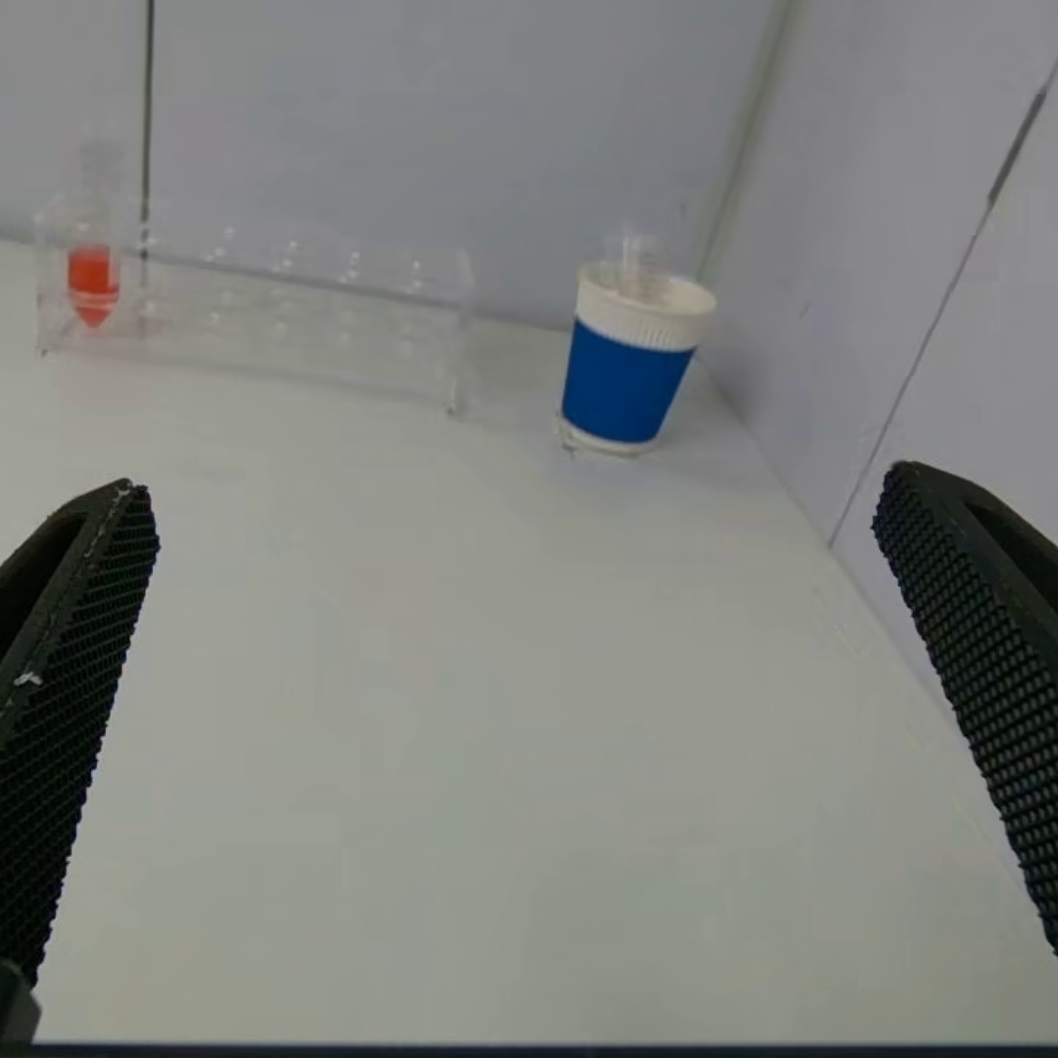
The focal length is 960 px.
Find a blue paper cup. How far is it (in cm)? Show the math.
Position in the image: (634, 335)
Opposite edges: (571, 351), (683, 372)
Apparent size = √((683 - 571)² + (372 - 351)²) = 114 px
Actual size ≈ 6.2 cm
Depth = focal length × actual size / apparent size = 960 × 6.2 / 114 = 52.2 cm
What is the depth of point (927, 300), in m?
0.447
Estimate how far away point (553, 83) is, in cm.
64.0
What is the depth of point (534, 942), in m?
0.269
